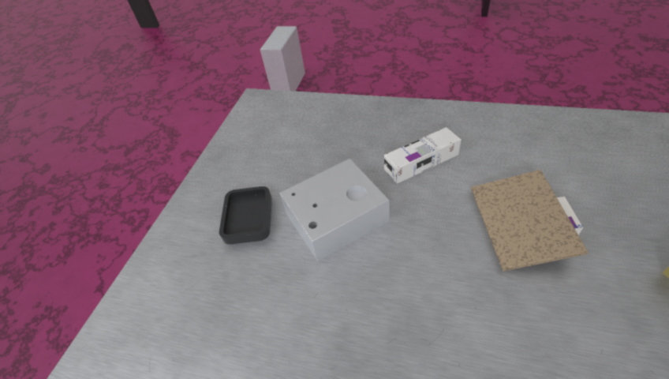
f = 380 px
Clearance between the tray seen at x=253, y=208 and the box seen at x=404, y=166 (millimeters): 150
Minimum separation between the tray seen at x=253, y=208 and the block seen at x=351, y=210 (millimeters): 19
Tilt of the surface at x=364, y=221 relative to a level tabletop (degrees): 90
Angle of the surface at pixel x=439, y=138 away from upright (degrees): 90
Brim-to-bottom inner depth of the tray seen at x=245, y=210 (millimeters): 8
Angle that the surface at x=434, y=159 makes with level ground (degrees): 90
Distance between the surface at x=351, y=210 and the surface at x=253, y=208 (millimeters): 133
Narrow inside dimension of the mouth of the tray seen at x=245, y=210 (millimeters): 47
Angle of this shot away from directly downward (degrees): 42
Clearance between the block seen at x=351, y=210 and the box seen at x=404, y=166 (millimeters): 42
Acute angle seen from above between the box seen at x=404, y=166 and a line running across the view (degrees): 27
